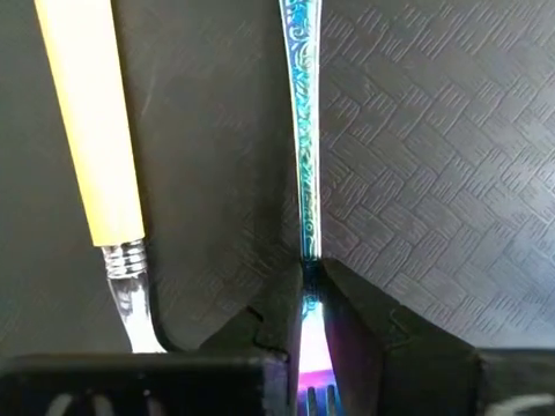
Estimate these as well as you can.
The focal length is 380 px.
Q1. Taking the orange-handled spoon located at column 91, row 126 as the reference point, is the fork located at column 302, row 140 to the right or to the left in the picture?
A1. right

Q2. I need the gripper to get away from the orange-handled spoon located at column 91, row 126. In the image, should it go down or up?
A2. down

